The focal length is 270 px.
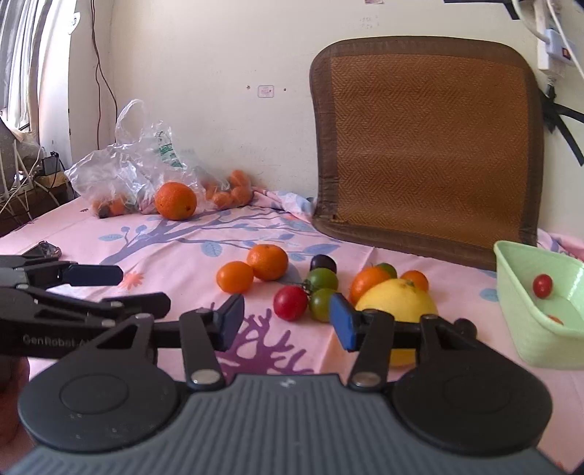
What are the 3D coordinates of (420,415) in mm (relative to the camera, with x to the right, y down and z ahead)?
(27, 36, 41)

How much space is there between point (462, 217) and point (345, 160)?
0.212m

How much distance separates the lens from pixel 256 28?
0.403 meters

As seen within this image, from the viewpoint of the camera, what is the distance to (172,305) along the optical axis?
22.6 centimetres

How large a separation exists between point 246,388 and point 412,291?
0.140m

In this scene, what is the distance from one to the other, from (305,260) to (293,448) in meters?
0.274

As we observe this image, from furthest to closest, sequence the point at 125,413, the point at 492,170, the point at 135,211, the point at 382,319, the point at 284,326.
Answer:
the point at 135,211 → the point at 492,170 → the point at 284,326 → the point at 382,319 → the point at 125,413

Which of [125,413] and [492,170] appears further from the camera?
[492,170]

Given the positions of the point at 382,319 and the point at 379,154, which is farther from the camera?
the point at 379,154

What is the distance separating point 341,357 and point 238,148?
45.3 centimetres

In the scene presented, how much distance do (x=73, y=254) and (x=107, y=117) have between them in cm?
58.4

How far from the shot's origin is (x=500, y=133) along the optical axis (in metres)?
0.287

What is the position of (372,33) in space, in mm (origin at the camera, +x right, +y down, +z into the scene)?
(137, -323, 330)

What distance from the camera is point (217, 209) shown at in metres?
0.471

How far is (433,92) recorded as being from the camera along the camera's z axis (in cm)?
31.7

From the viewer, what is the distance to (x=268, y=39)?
404 millimetres

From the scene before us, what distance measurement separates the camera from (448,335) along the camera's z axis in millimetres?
72

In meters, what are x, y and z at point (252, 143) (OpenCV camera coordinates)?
(-0.066, -0.178, 0.503)

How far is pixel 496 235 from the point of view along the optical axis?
1.083 ft

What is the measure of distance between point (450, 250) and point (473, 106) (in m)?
0.217

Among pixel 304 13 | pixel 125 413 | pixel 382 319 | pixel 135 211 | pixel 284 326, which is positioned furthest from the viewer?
pixel 135 211

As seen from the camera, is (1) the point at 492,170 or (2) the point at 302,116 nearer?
(1) the point at 492,170

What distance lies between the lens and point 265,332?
0.202 m
